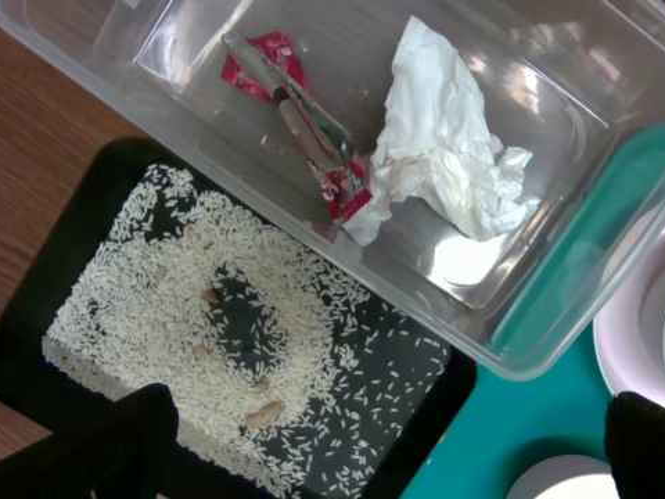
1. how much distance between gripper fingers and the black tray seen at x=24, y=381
34.3 centimetres
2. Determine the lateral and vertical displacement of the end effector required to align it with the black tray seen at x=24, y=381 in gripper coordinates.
left: 25.9 centimetres and down: 14.8 centimetres
